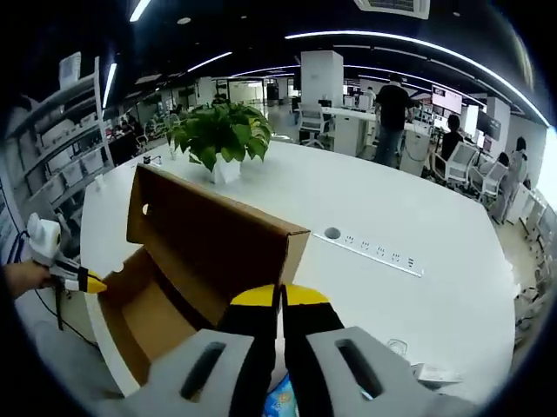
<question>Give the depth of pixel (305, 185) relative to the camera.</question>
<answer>Approximately 0.63 meters.</answer>
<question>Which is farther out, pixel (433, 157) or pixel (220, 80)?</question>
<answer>Pixel (220, 80).</answer>
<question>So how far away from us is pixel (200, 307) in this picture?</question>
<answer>Approximately 0.18 meters.</answer>
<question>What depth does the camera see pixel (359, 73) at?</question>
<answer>Approximately 4.52 meters.</answer>
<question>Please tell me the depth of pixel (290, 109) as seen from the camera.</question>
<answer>Approximately 4.98 meters.</answer>
